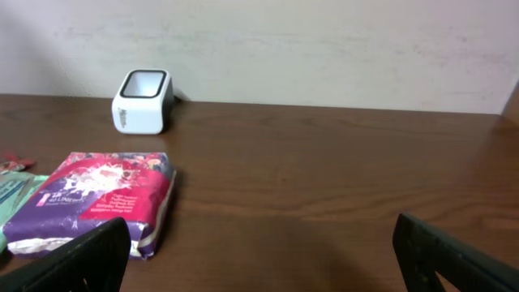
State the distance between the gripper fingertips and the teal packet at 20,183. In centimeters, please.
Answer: 34.9
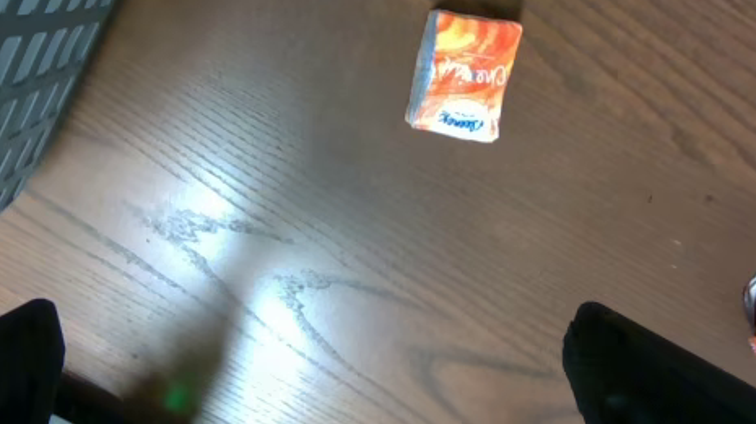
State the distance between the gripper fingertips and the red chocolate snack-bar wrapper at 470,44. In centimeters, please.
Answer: 26.0
